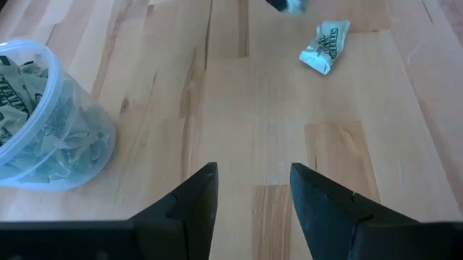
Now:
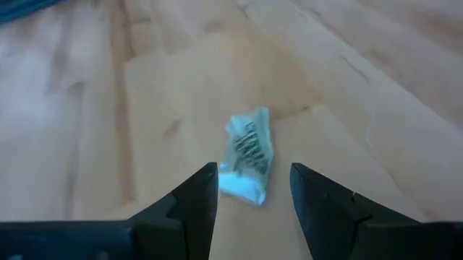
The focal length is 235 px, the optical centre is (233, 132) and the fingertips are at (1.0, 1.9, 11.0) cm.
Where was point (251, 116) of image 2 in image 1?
[336, 24]
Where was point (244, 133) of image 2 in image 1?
[328, 34]
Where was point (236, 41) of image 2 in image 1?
out of view
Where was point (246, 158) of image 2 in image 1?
[324, 48]
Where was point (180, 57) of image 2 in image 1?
out of view
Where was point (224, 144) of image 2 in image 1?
[313, 38]
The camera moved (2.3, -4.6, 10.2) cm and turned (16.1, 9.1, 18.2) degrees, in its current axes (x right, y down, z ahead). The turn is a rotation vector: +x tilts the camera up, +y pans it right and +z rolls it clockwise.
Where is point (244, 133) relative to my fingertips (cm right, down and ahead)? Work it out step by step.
In image 1: (328, 34)
Lens distortion: too large to triangulate
Depth by eye ≈ 14.4 cm
Right of the camera = (x − centre x) × depth / focal length = (244 − 233) × 14.4 / 235 = 0.7 cm
Down from the camera = (y − centre y) × depth / focal length = (133 − 132) × 14.4 / 235 = 0.1 cm
From the fingertips = (right, down, depth) − fingertips = (0.7, 0.1, 14.4) − (1.0, 1.9, 11.0) = (-0.3, -1.8, 3.4) cm
Is that point where the fingertips would close? no
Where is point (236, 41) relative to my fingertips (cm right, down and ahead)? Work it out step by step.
In image 1: out of view, so can't triangulate
Depth by eye ≈ 22.1 cm
Right of the camera = (x − centre x) × depth / focal length = (236 − 233) × 22.1 / 235 = 0.3 cm
Down from the camera = (y − centre y) × depth / focal length = (41 − 132) × 22.1 / 235 = -8.6 cm
From the fingertips = (right, down, depth) − fingertips = (0.3, -8.6, 22.1) − (1.0, 1.9, 11.0) = (-0.7, -10.5, 11.1) cm
Is that point where the fingertips would close? no
